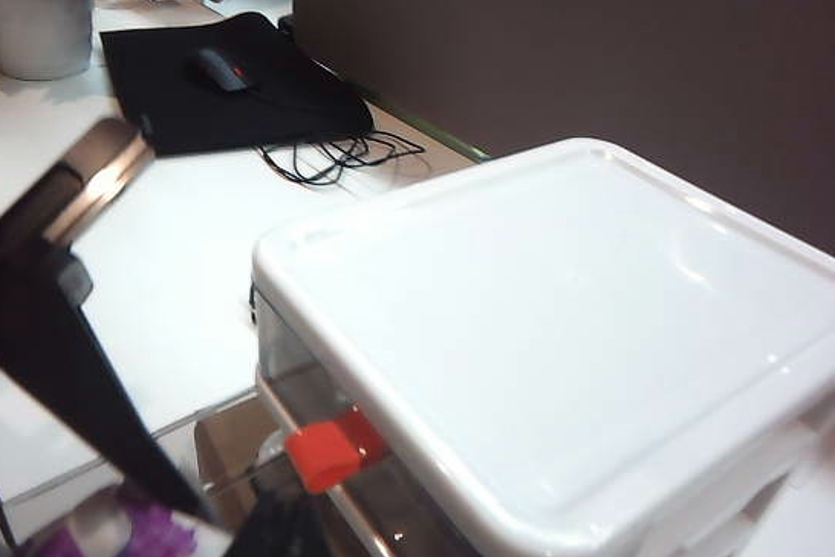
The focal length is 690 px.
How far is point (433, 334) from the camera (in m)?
0.189
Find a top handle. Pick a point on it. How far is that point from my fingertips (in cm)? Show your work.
Where the fingertips would meet: pixel (289, 521), depth ≈ 9.6 cm
Top handle: pixel (334, 449), depth ≈ 19.0 cm
Ahead = object depth - fingertip depth = 19.0 - 9.6 = 9.4 cm
Right of the fingertips ≈ 0.3 cm
Down from the fingertips ≈ 1.7 cm
Distance = sqrt(ahead^2 + right^2 + down^2) = sqrt(9.4^2 + 0.3^2 + 1.7^2) = 9.6 cm
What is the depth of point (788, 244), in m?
0.235
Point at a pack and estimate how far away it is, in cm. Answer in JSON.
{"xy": [118, 551], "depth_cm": 16.1}
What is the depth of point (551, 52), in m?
0.668
